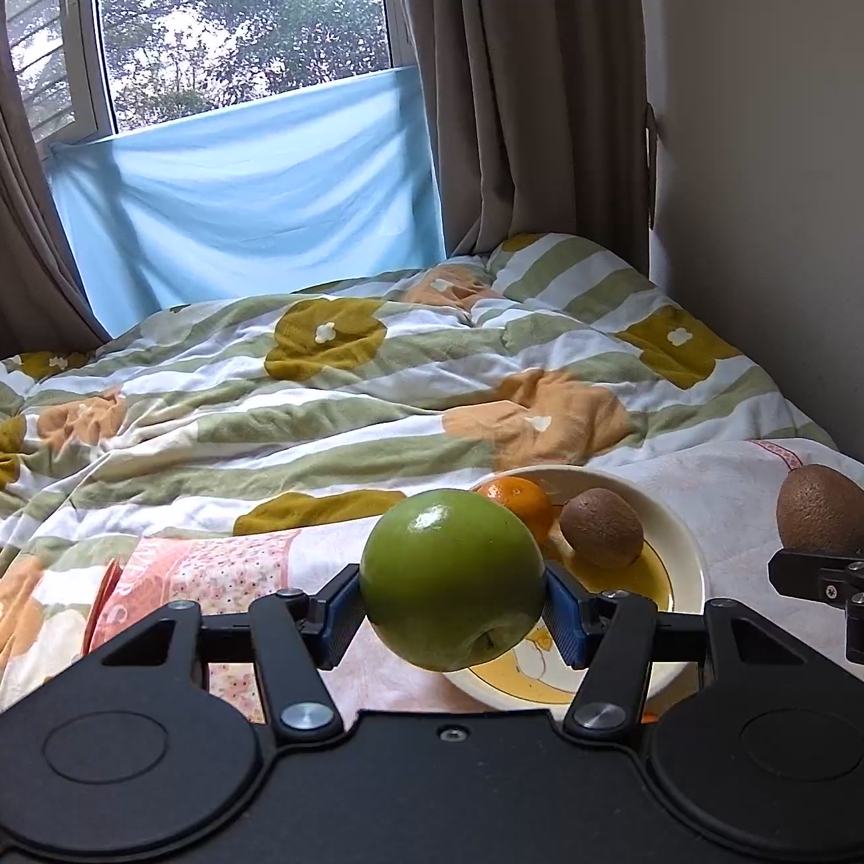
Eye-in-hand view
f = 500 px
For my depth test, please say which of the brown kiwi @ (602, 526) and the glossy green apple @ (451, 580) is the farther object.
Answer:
I'd go with the brown kiwi.
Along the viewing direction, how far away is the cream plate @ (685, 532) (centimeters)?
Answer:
About 32.2 cm.
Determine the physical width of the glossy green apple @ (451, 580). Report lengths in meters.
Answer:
Looks like 0.048 m.
